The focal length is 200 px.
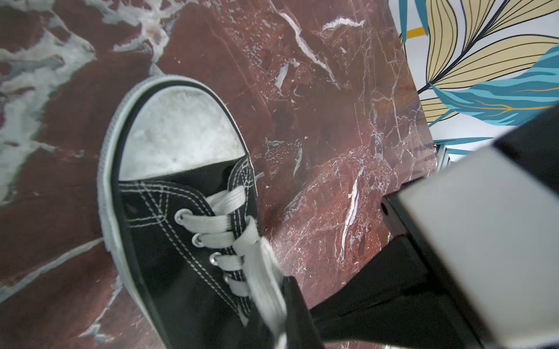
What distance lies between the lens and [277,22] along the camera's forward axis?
0.695 ft

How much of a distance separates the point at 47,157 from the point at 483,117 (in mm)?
711

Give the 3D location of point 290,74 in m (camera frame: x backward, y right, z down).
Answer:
(-0.218, 0.014, -0.104)

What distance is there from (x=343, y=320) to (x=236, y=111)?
0.526 feet

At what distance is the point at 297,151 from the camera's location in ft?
0.703

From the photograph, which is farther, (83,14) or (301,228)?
(301,228)

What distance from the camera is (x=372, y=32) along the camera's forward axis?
13.54 inches

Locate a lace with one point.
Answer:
(263, 272)

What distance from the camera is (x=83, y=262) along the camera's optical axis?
0.110 m

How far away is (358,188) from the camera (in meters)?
0.279

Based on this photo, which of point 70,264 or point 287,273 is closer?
point 70,264

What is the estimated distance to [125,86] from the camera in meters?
0.128

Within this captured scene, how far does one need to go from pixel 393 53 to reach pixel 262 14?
316mm

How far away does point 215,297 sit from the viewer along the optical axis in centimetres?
12.7

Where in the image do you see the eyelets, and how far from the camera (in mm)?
(197, 240), 118 mm

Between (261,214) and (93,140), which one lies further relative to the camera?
(261,214)

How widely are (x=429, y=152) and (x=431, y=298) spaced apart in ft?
1.611

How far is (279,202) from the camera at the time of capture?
195 mm

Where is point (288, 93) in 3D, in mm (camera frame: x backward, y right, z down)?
(-213, 10, -82)
